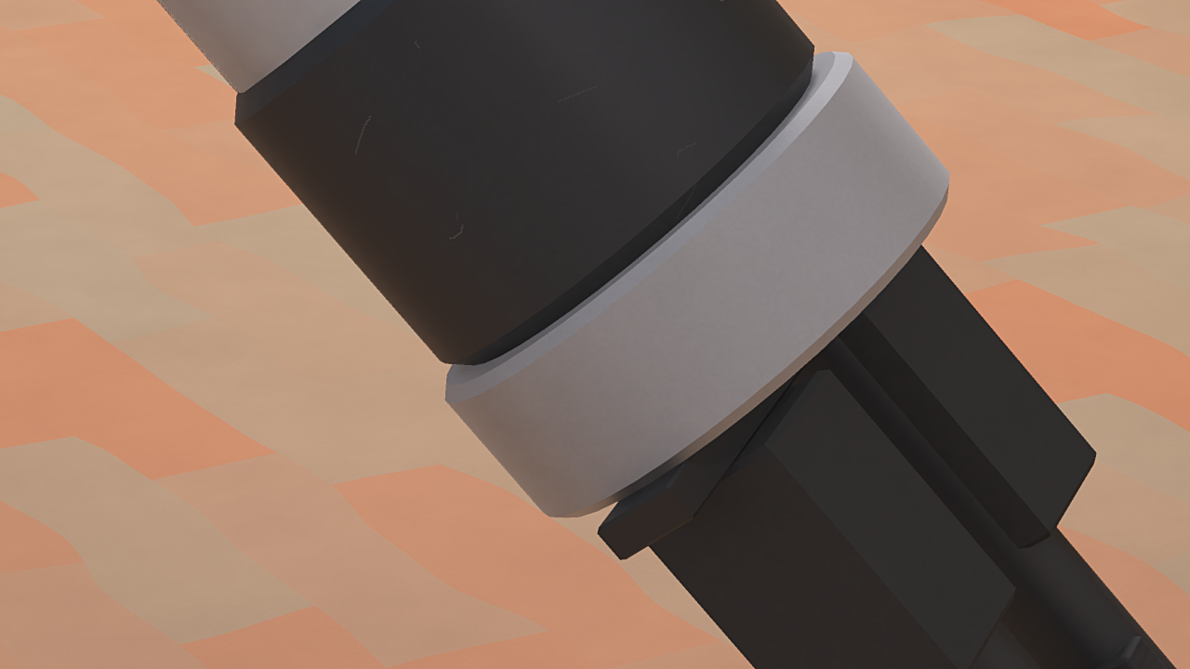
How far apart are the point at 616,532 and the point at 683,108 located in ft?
0.196

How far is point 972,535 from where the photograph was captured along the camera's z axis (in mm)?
569

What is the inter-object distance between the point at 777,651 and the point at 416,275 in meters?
0.076

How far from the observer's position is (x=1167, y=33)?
161.1 centimetres

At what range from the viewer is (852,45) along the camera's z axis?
1584 mm

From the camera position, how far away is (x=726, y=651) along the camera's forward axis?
103.4cm

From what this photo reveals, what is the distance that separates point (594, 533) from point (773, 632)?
1.841ft

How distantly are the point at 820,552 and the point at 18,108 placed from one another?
3.227 feet

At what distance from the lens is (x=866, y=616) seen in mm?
537

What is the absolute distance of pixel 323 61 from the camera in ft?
1.705

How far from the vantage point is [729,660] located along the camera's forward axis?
3.377 ft

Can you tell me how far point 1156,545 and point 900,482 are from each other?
57.6cm

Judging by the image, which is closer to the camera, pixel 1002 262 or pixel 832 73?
pixel 832 73

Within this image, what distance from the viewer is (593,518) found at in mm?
1117

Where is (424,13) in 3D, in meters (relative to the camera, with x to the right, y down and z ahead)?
(-0.023, -0.043, 0.515)

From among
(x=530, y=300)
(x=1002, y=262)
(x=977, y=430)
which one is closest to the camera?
(x=530, y=300)

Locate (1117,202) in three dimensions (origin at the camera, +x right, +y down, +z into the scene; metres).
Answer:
(0.191, -0.049, 1.400)

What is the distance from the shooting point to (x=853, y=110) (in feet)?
1.756

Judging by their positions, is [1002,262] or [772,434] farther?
[1002,262]

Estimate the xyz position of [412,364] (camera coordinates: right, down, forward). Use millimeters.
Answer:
(-59, 10, 1230)

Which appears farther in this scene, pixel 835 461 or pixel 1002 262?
pixel 1002 262

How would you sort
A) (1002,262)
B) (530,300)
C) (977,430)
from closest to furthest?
(530,300), (977,430), (1002,262)

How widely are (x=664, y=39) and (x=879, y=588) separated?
83 millimetres
